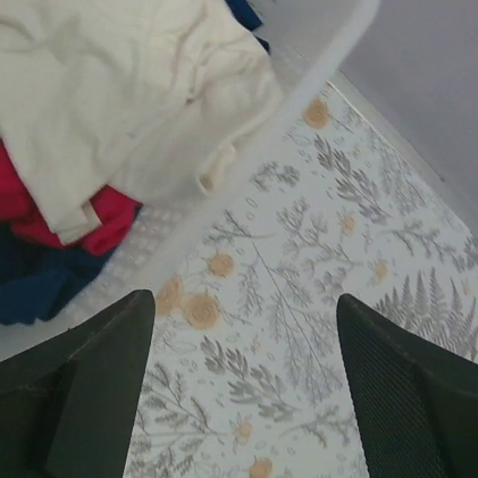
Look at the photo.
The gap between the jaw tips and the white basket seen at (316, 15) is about 9.9 inches.
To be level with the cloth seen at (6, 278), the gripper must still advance 2.1 inches.
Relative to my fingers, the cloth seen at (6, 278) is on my left.
